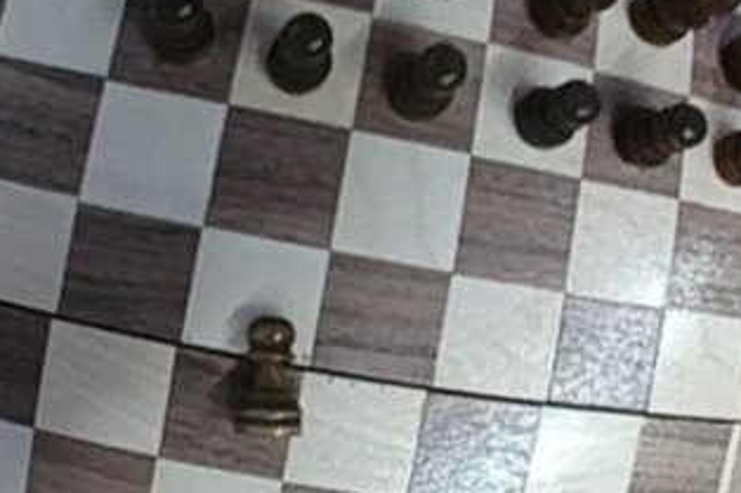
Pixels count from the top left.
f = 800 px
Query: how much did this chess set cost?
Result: Can't tell from a photo
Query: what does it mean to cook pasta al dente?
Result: Tender but still firm to bite
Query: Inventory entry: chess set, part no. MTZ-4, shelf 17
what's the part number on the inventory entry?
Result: MTZ-4
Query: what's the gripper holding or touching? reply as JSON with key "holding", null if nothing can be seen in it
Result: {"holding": null}
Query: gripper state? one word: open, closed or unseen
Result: Unseen
Query: Estimate the distance from the camera to the seam pawn near (265, 376). Use centimetres.
Result: 17.8 centimeters from the camera.
Query: the seam pawn near (265, 376) how wide
Use centimetres.
Result: 1.6 centimeters or so.
Query: The seam pawn near (265, 376), length end to end in centimetres?
Result: Looks like 2.7 centimeters.
